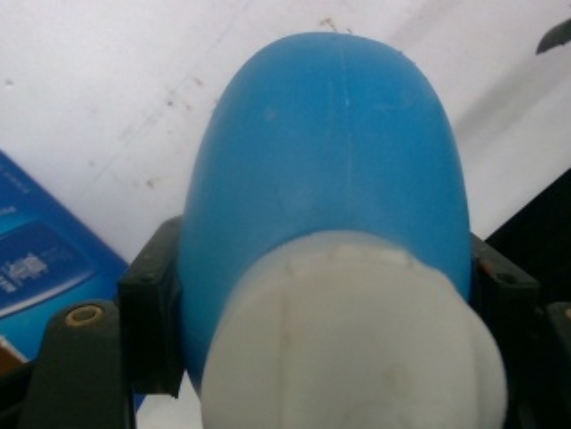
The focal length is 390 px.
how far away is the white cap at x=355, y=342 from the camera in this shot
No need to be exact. 0.05 m
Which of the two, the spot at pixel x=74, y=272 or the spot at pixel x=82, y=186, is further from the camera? the spot at pixel x=82, y=186
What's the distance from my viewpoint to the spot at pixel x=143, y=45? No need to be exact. 0.34 m
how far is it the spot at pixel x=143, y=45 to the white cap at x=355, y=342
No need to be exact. 0.36 m
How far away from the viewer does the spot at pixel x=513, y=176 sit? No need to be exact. 0.36 m
